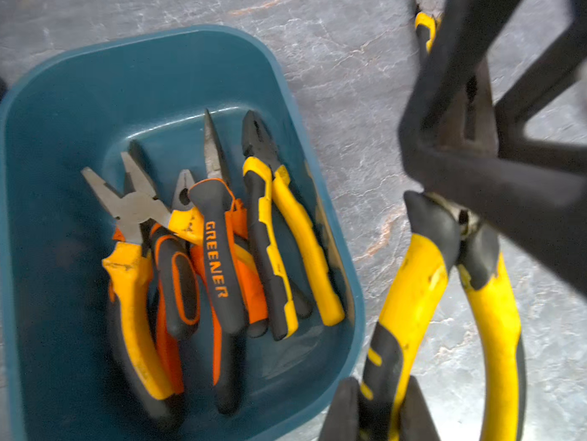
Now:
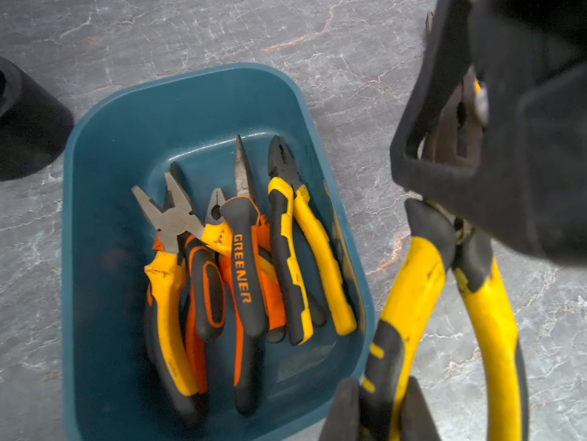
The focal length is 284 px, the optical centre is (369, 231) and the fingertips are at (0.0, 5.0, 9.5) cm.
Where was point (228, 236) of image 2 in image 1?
[199, 224]
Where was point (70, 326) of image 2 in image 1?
[13, 329]
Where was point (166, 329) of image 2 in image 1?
[132, 328]
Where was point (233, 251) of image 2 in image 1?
[205, 241]
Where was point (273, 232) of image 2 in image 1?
[250, 218]
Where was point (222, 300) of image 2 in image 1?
[196, 294]
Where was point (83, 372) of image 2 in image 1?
[33, 383]
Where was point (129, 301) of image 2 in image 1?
[87, 298]
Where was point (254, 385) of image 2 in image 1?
[235, 382]
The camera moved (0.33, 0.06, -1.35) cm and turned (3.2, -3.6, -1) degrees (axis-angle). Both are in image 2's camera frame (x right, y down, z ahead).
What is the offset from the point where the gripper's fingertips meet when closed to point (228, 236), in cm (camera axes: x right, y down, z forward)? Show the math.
In image 1: (199, 224)
Lens distortion: small
Without the rotation = (199, 224) rotated by (-3.2, 3.6, 1) degrees = (222, 237)
Parallax in x = 222 - 228 = -6 px, too small to triangulate
Depth ≈ 20.2 cm
Right of the camera = (x - centre x) * depth / focal length = (228 - 369) * 20.2 / 284 = -10.0 cm
Down from the camera = (y - centre y) * depth / focal length = (236 - 231) * 20.2 / 284 = 0.4 cm
From the fingertips = (right, down, depth) - fingertips = (-10.0, 0.4, 20.2) - (0.0, 5.0, 9.5) = (-10.0, -4.6, 10.7) cm
Would closing now pinch that exact spot? no
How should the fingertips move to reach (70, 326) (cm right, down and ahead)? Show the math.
In image 1: (13, 329)
Lens distortion: small
Without the rotation = (13, 329) rotated by (-3.2, 3.6, 1) degrees = (48, 333)
Parallax in x = 48 - 70 = -22 px
Pixels from centre = 48 - 369 = -321 px
Depth = (focal length * move right - pixels from centre * move ahead) / parallax = (284 * 0.33 - (-321) * (-1.35)) / (-22) = (93.72 - 433.35) / (-22) = -339.63 / (-22) = 15.4 cm
Right of the camera ≈ -16.2 cm
Down from the camera ≈ 4.8 cm
From the fingertips = (right, down, depth) - fingertips = (-16.2, 4.8, 15.4) - (0.0, 5.0, 9.5) = (-16.2, -0.2, 5.9) cm
Would closing now pinch that exact spot? no
